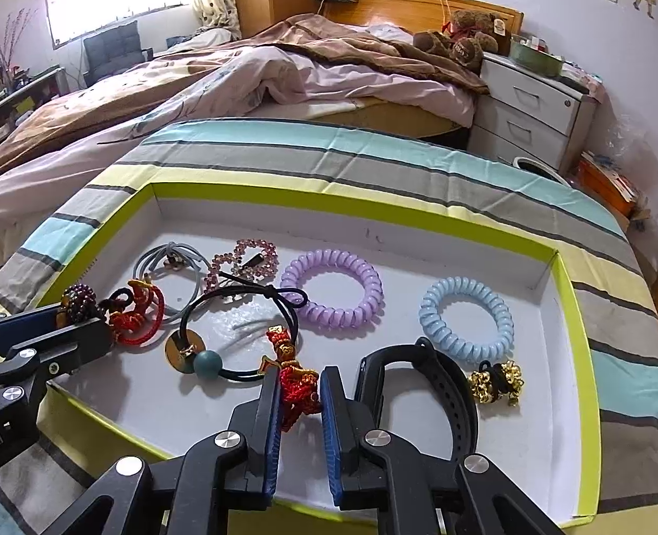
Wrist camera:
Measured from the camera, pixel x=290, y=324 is 15.0 centimeters away.
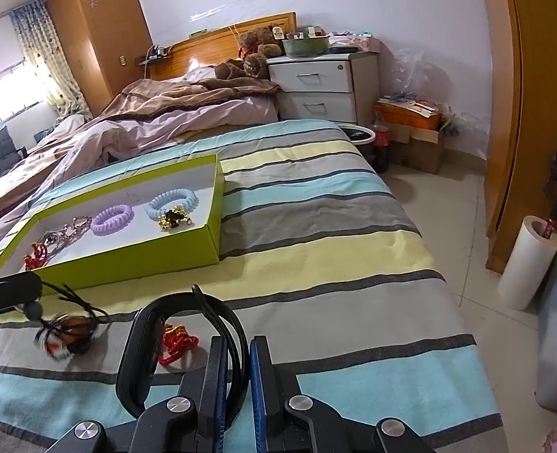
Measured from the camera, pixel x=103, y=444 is 4.9 centimeters away.
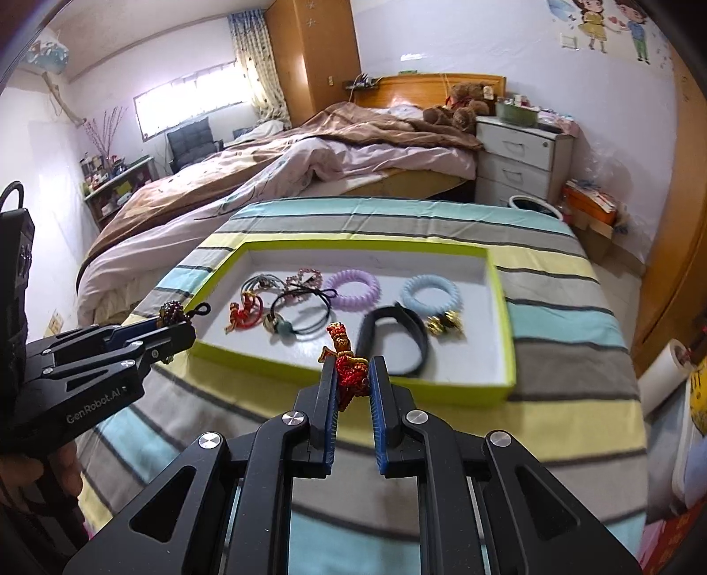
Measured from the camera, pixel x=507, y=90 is 103.2 centimeters away.
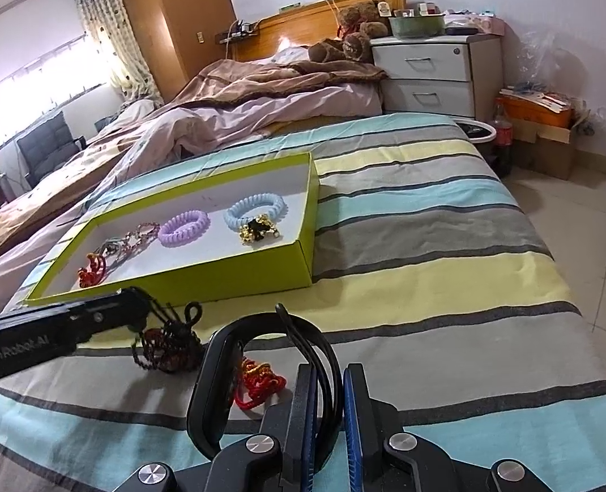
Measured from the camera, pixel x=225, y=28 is 224.3 centimeters away.
